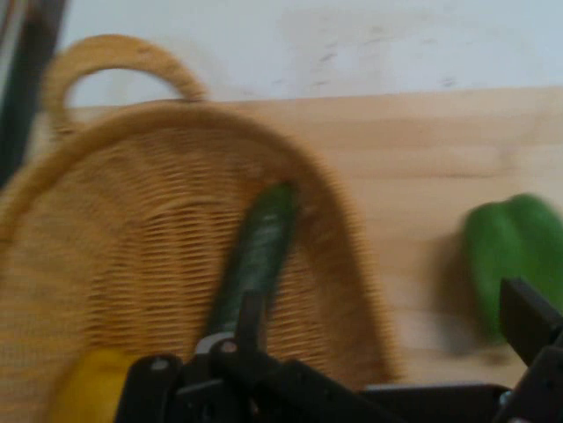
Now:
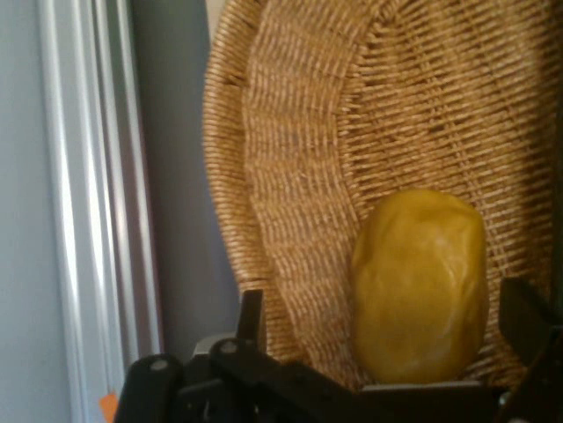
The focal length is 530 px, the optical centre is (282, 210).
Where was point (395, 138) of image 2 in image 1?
[123, 308]
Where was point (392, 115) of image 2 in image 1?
[125, 291]
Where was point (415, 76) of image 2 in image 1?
[147, 267]
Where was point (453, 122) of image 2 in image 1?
[163, 306]
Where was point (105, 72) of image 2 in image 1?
out of view
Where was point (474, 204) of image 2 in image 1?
hidden
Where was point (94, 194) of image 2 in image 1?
out of view
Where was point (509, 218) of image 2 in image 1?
hidden
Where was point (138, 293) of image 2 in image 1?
out of view
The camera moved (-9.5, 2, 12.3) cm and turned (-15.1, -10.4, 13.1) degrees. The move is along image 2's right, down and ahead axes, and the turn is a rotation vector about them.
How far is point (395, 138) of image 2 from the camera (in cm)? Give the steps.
In image 1: (123, 308)
Lens distortion: small
Without the rotation = (123, 308) rotated by (15.1, 10.4, -13.1) degrees = (234, 188)
Parallax in x = 234 - 395 = -161 px
Pixels from centre = 234 - 282 = -48 px
Depth = (focal length * move right - pixels from centre * move ahead) / parallax = (530 * (-9.5) - (-48) * 12.3) / (-161) = (-5035 - (-590.4)) / (-161) = -4444.6 / (-161) = 27.6 cm
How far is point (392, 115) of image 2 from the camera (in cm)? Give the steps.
In image 1: (125, 291)
Lens distortion: small
Without the rotation = (125, 291) rotated by (15.1, 10.4, -13.1) degrees = (232, 172)
Parallax in x = 232 - 392 = -160 px
Pixels from centre = 232 - 282 = -50 px
Depth = (focal length * move right - pixels from centre * move ahead) / parallax = (530 * (-9.5) - (-50) * 12.3) / (-160) = (-5035 - (-615)) / (-160) = -4420 / (-160) = 27.6 cm
